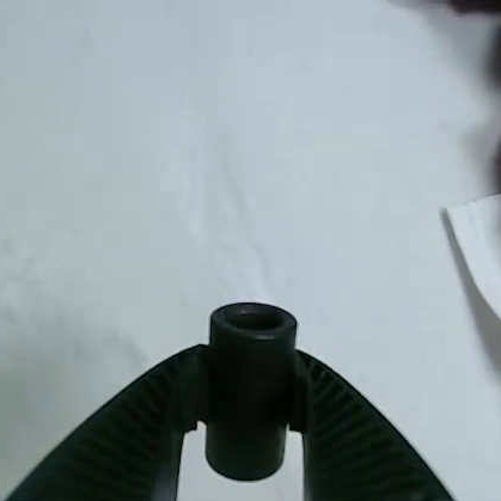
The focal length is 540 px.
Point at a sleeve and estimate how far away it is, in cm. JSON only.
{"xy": [252, 360], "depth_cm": 12.6}
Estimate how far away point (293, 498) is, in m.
0.243
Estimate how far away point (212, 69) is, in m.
0.296
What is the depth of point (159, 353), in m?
0.256
